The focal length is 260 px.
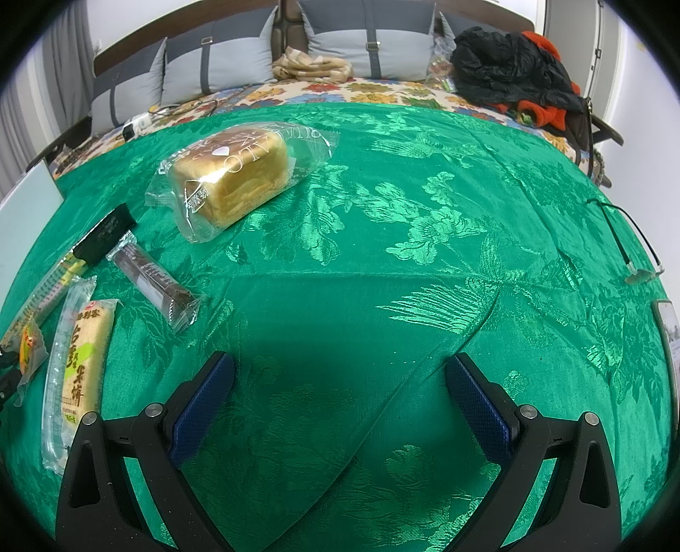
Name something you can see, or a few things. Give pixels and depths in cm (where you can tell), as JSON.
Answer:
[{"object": "loaf", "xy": [232, 178], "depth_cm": 14.5}, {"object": "folded cloth", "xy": [310, 64], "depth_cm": 72.3}, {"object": "black-and-orange jacket", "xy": [514, 72]}]

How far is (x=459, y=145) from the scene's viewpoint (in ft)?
0.825

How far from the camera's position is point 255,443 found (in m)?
0.090

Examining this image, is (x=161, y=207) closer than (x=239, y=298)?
No

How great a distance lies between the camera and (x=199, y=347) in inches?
4.56

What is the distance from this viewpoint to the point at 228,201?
153mm

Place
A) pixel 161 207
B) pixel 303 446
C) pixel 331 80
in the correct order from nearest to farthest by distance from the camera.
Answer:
pixel 303 446, pixel 161 207, pixel 331 80

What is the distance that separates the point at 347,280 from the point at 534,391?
0.117 m

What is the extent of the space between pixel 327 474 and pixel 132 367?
0.375 ft

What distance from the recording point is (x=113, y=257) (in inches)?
5.76

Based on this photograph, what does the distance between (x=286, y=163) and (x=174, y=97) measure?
1176 millimetres

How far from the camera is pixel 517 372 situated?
0.104 metres

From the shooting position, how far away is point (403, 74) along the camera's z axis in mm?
797

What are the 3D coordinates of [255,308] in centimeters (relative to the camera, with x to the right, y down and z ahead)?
(-4.2, 1.3, 12.9)

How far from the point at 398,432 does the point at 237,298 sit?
0.102m

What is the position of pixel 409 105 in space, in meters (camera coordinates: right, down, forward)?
(0.192, -0.466, 0.560)

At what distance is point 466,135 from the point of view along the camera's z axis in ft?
0.907

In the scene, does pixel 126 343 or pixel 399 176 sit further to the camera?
pixel 399 176
